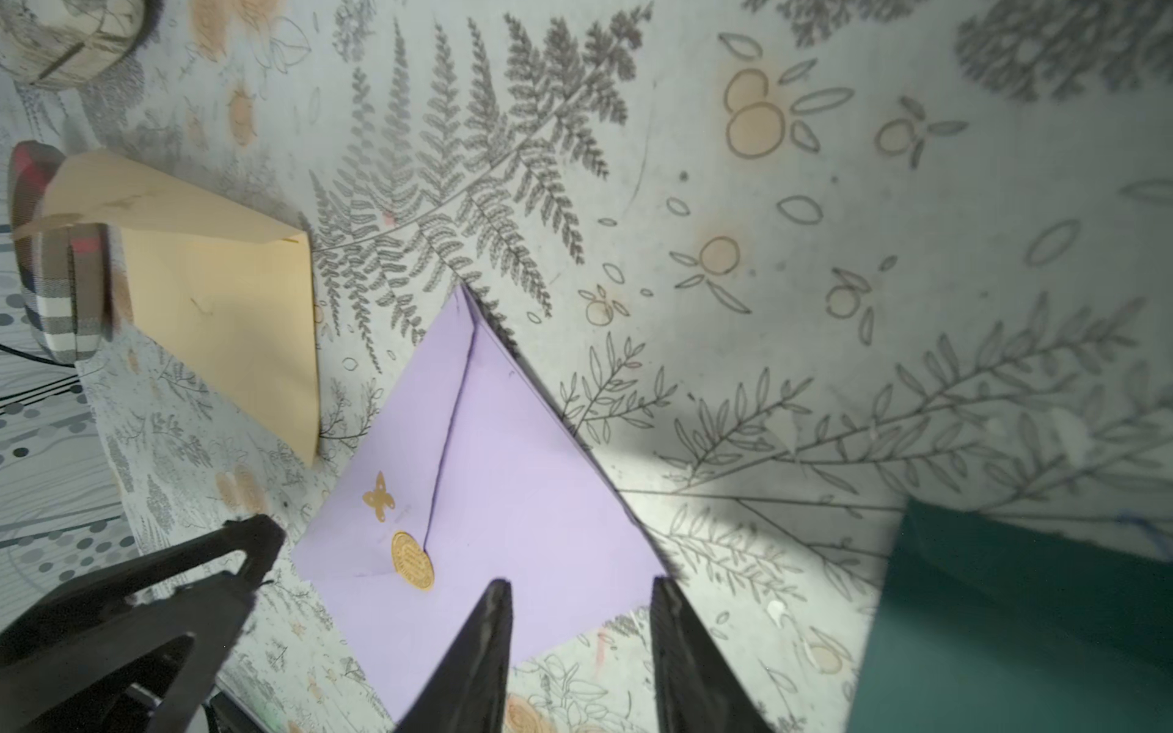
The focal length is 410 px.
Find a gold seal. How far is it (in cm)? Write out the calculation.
Position in the image: (413, 563)
Opposite edges: (392, 539), (431, 586)
Apparent size = sqrt((431 - 392)^2 + (586 - 539)^2) = 61 px
True size ≈ 2.7 cm
Distance = focal length * true size / apparent size = 410 * 2.7 / 61 = 18.1 cm
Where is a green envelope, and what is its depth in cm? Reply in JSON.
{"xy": [1024, 627], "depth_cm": 7.9}
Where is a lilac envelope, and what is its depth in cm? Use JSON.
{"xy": [511, 510], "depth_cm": 14.6}
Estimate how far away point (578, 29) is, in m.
0.098
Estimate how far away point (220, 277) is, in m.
0.216
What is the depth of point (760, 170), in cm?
8.6
